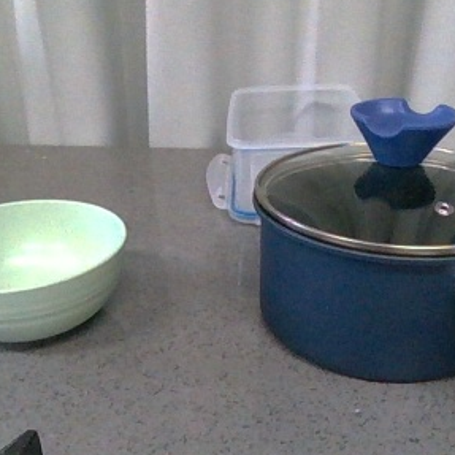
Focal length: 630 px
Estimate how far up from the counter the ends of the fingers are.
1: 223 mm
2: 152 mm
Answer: 2: 152 mm
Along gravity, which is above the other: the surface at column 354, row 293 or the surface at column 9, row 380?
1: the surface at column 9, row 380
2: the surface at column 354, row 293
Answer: 2: the surface at column 354, row 293
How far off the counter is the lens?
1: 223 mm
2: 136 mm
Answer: 1: 223 mm
